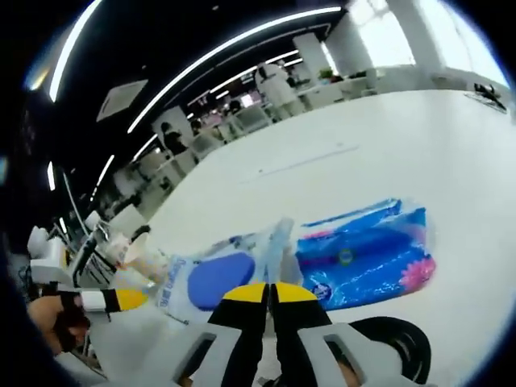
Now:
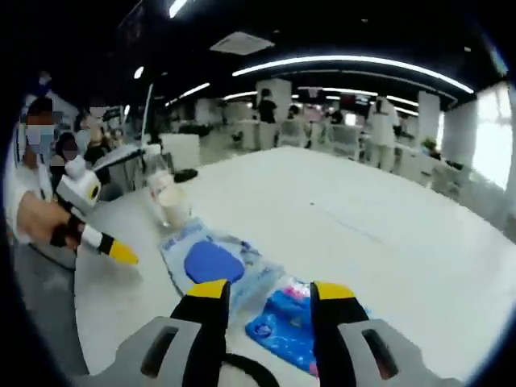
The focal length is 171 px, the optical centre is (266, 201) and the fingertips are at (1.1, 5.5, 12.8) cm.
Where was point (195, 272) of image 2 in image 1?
[206, 299]
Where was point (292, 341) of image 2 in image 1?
[357, 279]
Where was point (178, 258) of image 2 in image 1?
[182, 301]
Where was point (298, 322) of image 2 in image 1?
[349, 255]
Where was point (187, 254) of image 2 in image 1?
[187, 290]
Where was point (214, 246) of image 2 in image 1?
[207, 263]
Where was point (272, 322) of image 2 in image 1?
[321, 277]
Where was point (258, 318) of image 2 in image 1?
[305, 285]
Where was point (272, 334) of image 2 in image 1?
[333, 289]
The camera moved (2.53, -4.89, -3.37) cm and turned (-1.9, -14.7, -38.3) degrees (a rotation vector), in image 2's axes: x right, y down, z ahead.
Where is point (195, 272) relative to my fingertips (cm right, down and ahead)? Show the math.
Match in image 1: (206, 299)
Lens distortion: too large to triangulate
Estimated depth ≈ 22.6 cm
Right of the camera ≈ -10.6 cm
Down from the camera ≈ 10.6 cm
Offset = (right, down, depth) - fingertips = (-10.6, 10.6, 22.6) - (1.1, 5.5, 12.8) = (-11.7, 5.1, 9.8) cm
Would the fingertips close on that exact spot? no
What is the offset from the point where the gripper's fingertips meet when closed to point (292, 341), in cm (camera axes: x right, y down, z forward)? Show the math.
Match in image 1: (357, 279)
Lens distortion: large, but it has little effect on this depth
With the camera's turn undone = (357, 279) rotated by (1.9, 14.7, 38.3) degrees = (336, 341)
Parallax in x = 336 - 292 = 44 px
Pixels from centre = 336 - 266 = 70 px
Depth = (focal length · move right - pixels from centre · move ahead) / parallax = (171 · 2.53 - 70 · (-3.37)) / 44 = (432.63 - (-235.9)) / 44 = 668.53 / 44 = 15.2 cm
Right of the camera ≈ 3.1 cm
Down from the camera ≈ 16.8 cm
Offset = (right, down, depth) - fingertips = (3.1, 16.8, 15.2) - (1.1, 5.5, 12.8) = (2.0, 11.3, 2.4) cm
Would the fingertips close on that exact spot? no
